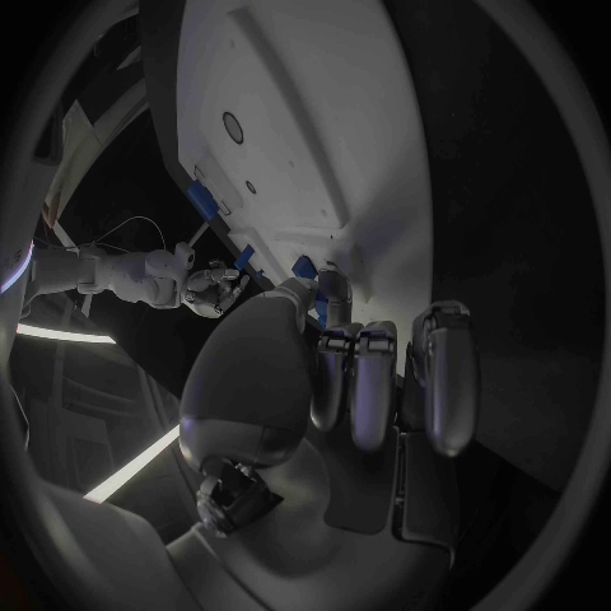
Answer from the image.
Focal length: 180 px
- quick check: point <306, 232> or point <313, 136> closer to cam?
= point <313, 136>
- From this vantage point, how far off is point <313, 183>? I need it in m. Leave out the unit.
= 0.090
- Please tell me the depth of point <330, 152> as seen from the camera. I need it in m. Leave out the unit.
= 0.078
